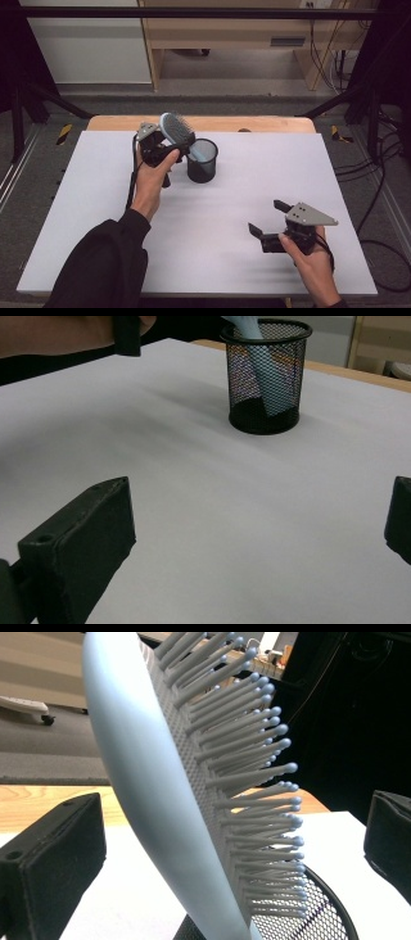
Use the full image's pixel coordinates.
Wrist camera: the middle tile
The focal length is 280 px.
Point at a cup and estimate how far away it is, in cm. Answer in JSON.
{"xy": [266, 376], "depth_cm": 26.7}
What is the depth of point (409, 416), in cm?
32.0
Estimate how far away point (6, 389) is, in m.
0.447
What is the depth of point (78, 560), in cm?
6.2
